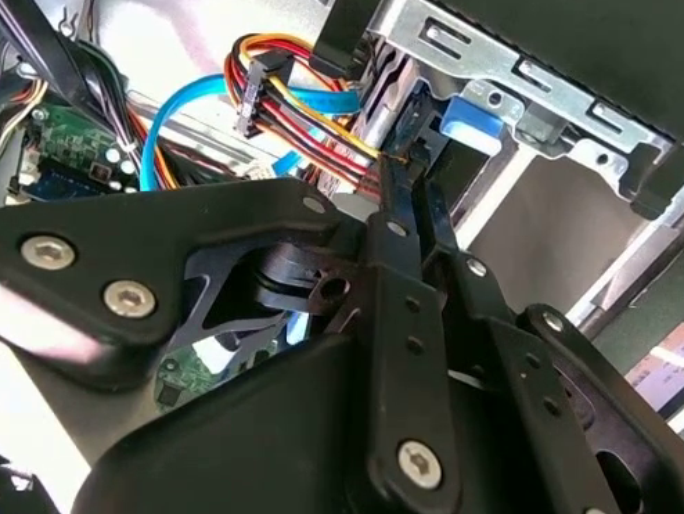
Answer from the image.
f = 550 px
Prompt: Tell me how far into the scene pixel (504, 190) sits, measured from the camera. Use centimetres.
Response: roughly 15.9 centimetres

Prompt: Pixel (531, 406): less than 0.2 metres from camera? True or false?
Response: true

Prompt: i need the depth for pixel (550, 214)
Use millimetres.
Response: roughly 236 millimetres

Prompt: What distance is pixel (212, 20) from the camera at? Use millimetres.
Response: roughly 280 millimetres

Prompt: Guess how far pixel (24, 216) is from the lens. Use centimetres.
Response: roughly 7.7 centimetres

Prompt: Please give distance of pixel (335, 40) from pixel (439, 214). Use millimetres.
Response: roughly 50 millimetres

